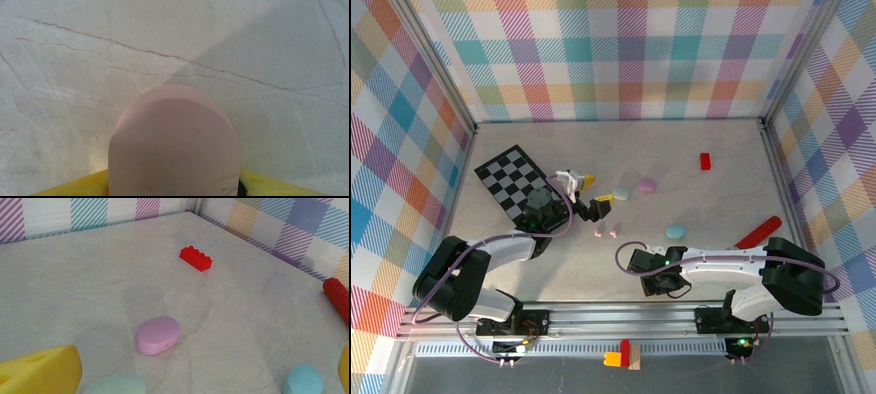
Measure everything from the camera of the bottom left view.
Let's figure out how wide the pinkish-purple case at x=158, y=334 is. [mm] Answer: Maybe 59 millimetres.
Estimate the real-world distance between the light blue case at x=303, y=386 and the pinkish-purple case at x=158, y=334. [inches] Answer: I'd say 7.4 inches.
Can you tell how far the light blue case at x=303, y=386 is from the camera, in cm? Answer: Maybe 31.3 centimetres.
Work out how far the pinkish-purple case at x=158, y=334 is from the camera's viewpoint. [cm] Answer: The pinkish-purple case at x=158, y=334 sits about 32.2 centimetres away.
